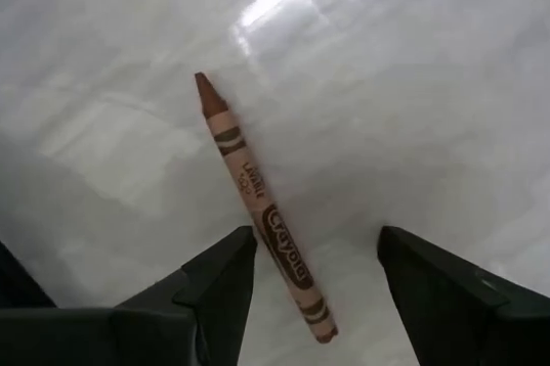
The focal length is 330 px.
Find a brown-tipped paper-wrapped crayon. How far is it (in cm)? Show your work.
Pixel: (220, 121)
Endpoints: (197, 74), (328, 340)
Size in pixels = √((328 - 197)² + (340 - 74)²) = 297 px
Real size ≈ 9.4 cm
Depth = focal length × real size / size in pixels = 330 × 9.4 / 297 = 10.4 cm
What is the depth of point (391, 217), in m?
0.104
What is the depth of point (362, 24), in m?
0.092
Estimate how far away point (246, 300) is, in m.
0.092
